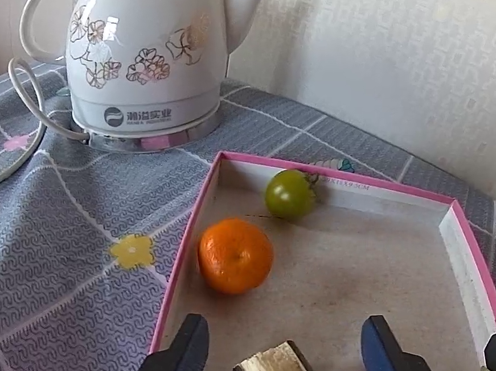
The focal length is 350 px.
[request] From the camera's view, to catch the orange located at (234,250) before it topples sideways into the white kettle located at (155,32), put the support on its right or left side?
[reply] left
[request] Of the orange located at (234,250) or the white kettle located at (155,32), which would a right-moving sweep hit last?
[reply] the orange
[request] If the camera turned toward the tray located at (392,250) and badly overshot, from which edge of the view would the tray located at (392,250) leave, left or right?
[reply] left
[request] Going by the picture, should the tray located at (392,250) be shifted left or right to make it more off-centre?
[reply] right
